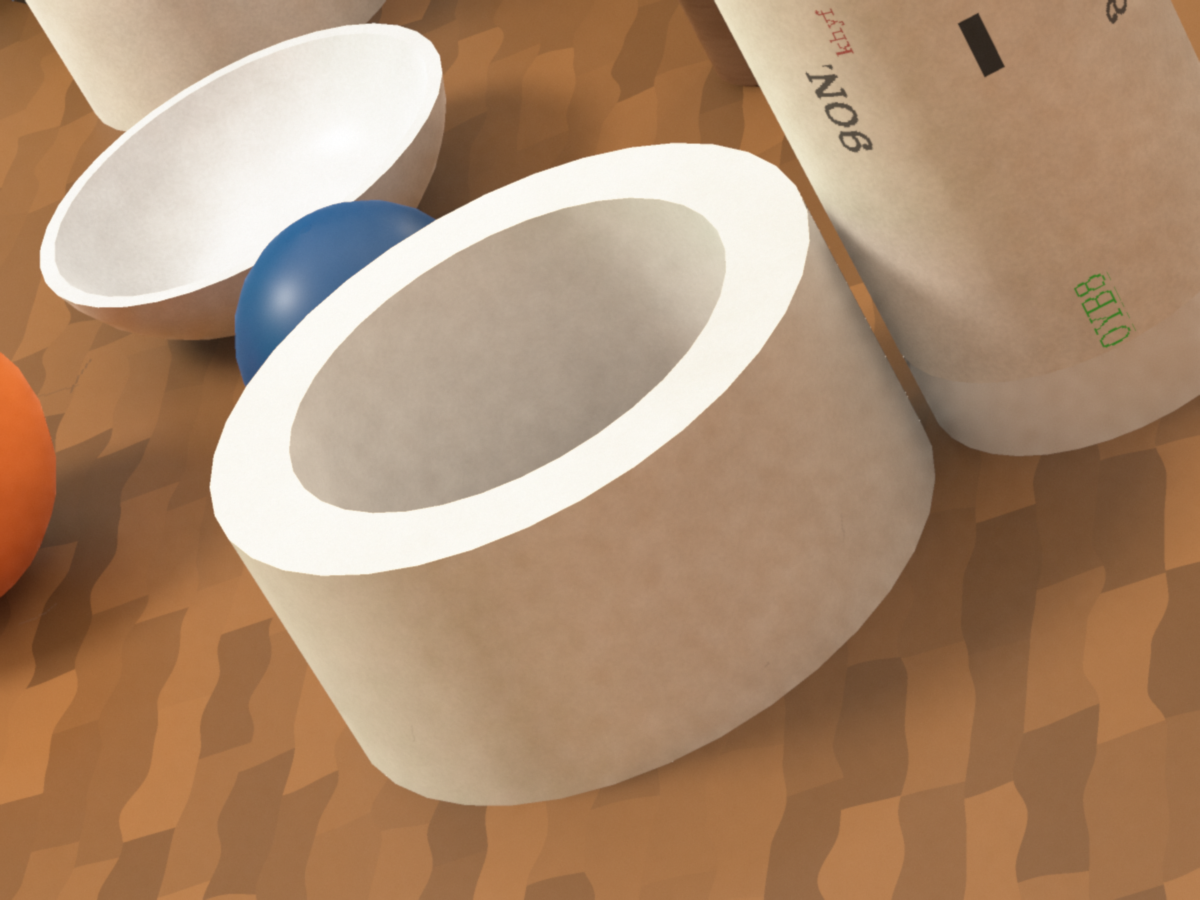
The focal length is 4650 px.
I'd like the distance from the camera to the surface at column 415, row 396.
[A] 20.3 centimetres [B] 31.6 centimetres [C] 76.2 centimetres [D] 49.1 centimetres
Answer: [C] 76.2 centimetres
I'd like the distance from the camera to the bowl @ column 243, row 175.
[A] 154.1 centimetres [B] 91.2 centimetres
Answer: [B] 91.2 centimetres
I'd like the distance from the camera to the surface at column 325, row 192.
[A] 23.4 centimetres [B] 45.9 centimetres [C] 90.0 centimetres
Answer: [C] 90.0 centimetres
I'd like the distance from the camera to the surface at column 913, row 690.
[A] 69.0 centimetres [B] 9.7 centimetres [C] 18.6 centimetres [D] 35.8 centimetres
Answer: [A] 69.0 centimetres
